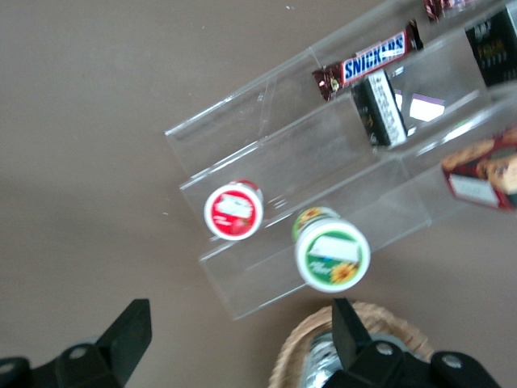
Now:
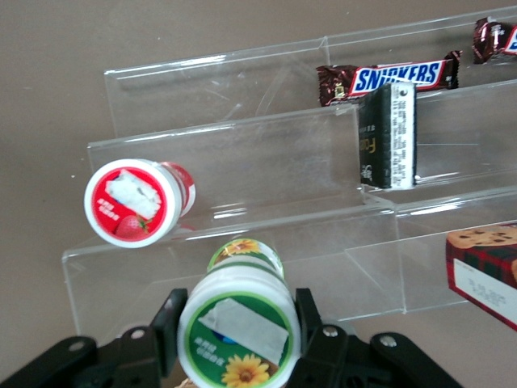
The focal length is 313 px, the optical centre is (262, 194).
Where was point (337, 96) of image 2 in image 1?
[334, 88]
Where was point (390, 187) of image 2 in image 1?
[392, 143]
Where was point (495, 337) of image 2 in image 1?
out of view
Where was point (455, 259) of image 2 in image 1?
[450, 176]
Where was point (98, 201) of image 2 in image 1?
[215, 218]
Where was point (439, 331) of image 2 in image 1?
[477, 235]
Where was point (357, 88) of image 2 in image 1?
[346, 77]
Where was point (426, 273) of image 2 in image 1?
[437, 192]
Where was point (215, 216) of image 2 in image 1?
[275, 206]
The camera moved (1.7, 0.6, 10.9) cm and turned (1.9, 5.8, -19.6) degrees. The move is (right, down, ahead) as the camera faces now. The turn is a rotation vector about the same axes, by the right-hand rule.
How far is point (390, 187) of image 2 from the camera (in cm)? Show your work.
In image 1: (392, 143)
Lens distortion: small
Corrected for the turn = (392, 143) rotated by (-1.9, -5.8, 19.6) degrees = (364, 194)
Parallax in x = 364 - 390 = -26 px
Pixels from centre = 364 - 262 = 102 px
Depth = (focal length * move right - pixels from centre * move ahead) / parallax = (313 * 1.7 - 102 * 10.9) / (-26) = (532.1 - 1111.8) / (-26) = -579.7 / (-26) = 22.3 cm
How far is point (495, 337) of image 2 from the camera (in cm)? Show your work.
In image 1: out of view, so can't triangulate
Depth ~ 38.4 cm
